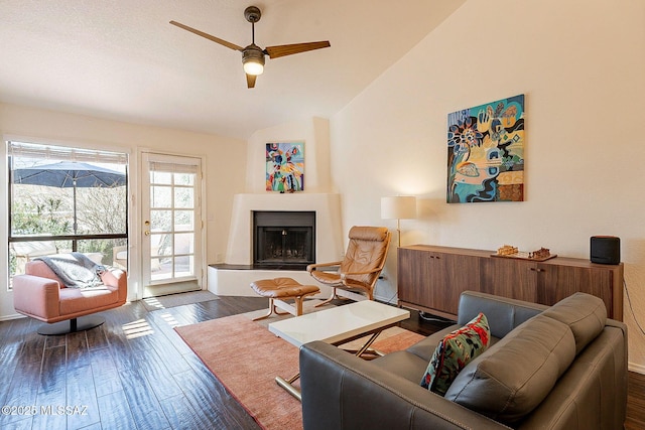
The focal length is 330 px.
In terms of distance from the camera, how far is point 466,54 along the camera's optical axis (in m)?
3.38

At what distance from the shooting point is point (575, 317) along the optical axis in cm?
139

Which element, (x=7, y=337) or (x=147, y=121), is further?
(x=147, y=121)

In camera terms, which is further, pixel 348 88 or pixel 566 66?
pixel 348 88

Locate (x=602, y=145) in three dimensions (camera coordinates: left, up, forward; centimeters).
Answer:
(-217, 54, 255)

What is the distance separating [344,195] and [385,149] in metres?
0.99

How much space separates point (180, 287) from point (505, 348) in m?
4.65

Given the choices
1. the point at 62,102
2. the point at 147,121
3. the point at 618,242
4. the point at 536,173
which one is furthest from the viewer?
the point at 147,121

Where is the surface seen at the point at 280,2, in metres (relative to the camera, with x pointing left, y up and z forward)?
(0.35, 1.78, 2.75)

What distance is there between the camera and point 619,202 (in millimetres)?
2473

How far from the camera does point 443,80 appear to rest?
359 centimetres

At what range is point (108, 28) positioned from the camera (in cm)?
273

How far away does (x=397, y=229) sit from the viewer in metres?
4.11

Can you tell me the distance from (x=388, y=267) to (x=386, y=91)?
228 cm

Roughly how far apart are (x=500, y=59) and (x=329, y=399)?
3.32 meters

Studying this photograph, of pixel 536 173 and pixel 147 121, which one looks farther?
pixel 147 121

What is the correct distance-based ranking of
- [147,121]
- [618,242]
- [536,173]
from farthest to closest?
[147,121] → [536,173] → [618,242]

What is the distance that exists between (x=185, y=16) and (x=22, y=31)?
1.30m

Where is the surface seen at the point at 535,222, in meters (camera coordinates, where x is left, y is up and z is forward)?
(-1.90, -0.06, 2.94)

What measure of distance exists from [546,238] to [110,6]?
159 inches

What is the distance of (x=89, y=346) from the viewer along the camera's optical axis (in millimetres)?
2885

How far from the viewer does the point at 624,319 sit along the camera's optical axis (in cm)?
246

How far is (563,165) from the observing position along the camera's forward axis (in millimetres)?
2750
